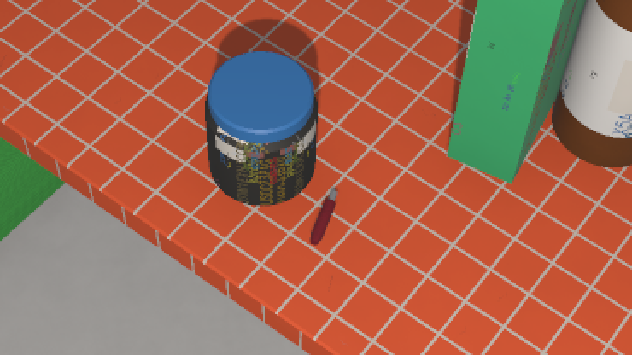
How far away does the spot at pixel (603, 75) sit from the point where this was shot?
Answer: 34.4 inches
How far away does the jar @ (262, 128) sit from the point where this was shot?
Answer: 33.4 inches
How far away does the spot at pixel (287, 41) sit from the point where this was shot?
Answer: 40.0 inches
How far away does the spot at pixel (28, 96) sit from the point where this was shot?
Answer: 38.5 inches
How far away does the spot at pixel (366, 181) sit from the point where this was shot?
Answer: 37.0 inches
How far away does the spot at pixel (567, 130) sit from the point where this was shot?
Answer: 37.3 inches
